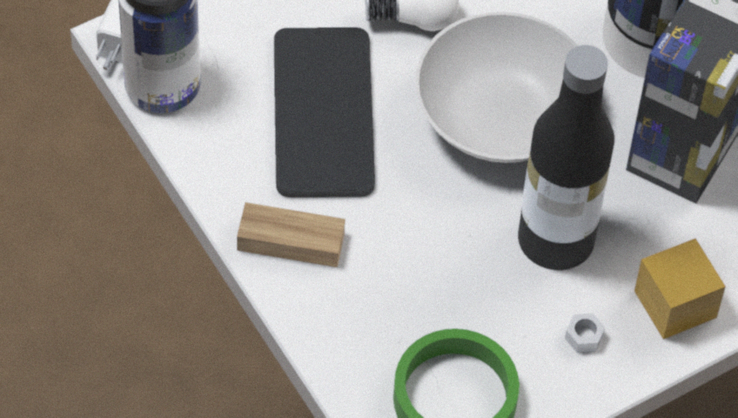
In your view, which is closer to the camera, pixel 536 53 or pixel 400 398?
pixel 400 398

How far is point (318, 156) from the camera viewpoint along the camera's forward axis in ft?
6.943

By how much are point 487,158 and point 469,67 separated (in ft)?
0.354

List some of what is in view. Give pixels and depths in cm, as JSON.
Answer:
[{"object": "bowl", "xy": [492, 82], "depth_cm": 216.5}, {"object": "bottle", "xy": [568, 167], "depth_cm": 195.9}]

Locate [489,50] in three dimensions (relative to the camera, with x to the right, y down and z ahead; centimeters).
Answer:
(9.6, -12.7, 216.6)

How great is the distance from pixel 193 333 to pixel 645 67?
0.950m

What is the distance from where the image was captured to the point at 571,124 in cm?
193.7

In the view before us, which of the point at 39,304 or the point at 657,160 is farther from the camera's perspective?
the point at 39,304

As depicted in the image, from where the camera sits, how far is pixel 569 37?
2.143 meters

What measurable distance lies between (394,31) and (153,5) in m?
0.249

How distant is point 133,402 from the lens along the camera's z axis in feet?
9.628

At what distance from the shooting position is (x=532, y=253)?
2072 mm

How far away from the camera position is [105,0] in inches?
126.92

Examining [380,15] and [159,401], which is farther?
[159,401]

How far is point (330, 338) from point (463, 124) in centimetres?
22.0

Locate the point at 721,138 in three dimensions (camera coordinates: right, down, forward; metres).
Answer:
(0.269, -0.054, 2.076)

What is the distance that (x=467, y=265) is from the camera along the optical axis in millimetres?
2077

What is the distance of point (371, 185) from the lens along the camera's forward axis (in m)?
2.103
